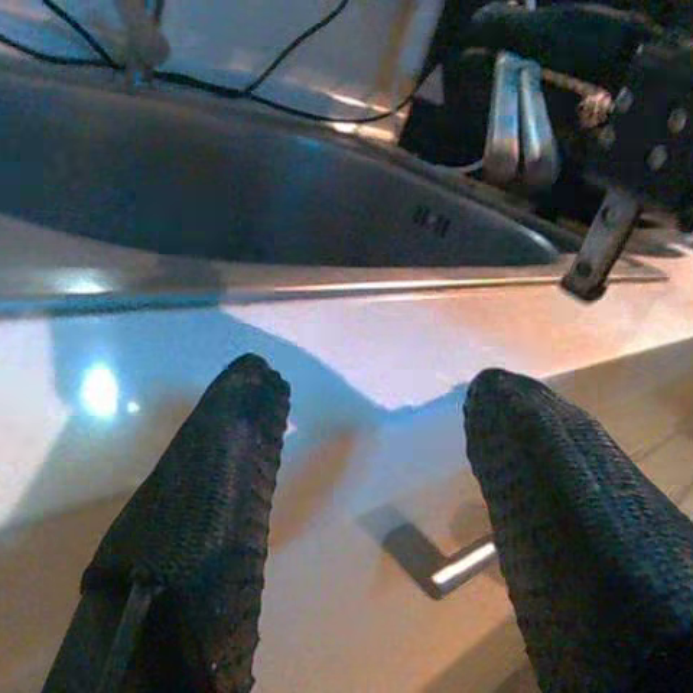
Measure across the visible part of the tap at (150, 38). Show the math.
Actual size: about 3.4 cm
Edges: (128, 42), (165, 37)
Size in pixels = sqrt((165 - 128)^2 + (42 - 37)^2) = 37 px
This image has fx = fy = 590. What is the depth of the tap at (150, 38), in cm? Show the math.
Distance = focal length * actual size / size in pixels = 590 * 3.4 / 37 = 54.2 cm
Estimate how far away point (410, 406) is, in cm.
16.7
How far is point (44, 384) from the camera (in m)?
0.128
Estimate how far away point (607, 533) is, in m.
0.061
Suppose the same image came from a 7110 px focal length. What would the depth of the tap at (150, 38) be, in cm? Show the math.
Distance = focal length * actual size / size in pixels = 7110 * 3.4 / 37 = 653.4 cm
